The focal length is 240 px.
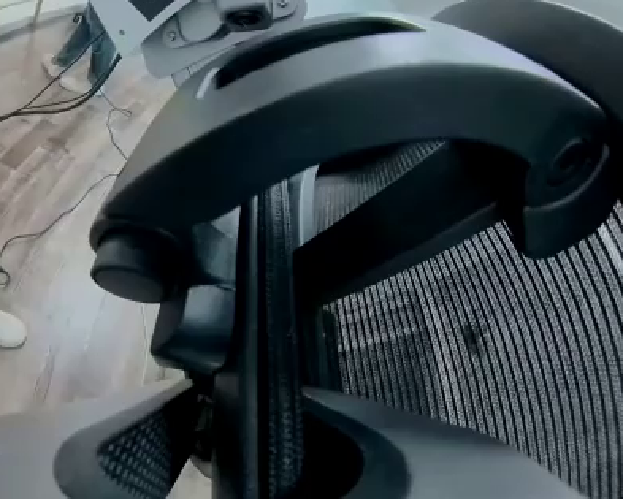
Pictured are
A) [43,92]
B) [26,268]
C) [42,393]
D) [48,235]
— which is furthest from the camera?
[43,92]

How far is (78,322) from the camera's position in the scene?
2.024ft

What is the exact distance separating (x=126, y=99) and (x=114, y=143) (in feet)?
1.808

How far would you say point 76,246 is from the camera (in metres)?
0.715

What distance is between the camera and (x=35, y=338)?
1.488ft

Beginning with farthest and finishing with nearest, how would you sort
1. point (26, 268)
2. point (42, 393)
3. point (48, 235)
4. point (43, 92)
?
point (43, 92), point (48, 235), point (26, 268), point (42, 393)

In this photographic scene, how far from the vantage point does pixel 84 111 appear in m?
0.962

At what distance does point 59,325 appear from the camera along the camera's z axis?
0.547 meters

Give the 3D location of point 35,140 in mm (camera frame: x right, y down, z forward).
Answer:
(-1356, -641, 659)

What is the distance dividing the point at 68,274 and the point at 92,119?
1.065m

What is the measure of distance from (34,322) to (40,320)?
1.03 inches

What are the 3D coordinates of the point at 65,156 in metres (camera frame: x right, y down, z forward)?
(-1.224, -0.545, 0.787)

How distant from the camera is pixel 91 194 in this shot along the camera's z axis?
851 millimetres

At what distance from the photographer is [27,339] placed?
1.394 ft

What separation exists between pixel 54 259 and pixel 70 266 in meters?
0.078

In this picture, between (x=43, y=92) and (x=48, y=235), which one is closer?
(x=48, y=235)

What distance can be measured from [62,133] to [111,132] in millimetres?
316

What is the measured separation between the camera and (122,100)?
4.082 ft

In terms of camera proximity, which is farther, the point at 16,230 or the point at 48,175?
the point at 48,175

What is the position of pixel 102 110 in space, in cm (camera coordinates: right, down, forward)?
(-129.4, -99.1, 107.5)

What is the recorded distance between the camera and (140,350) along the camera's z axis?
2.588 ft

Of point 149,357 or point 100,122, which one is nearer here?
point 149,357

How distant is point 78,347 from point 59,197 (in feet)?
2.381
